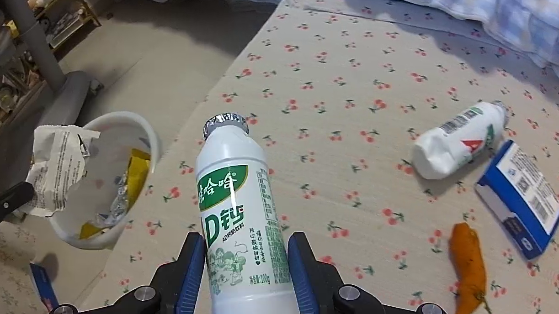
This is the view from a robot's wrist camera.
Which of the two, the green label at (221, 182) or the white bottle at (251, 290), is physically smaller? The green label
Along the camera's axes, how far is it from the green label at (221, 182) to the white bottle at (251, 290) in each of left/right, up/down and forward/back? Right: 13 mm, then down: 40 mm, then back: 22 mm
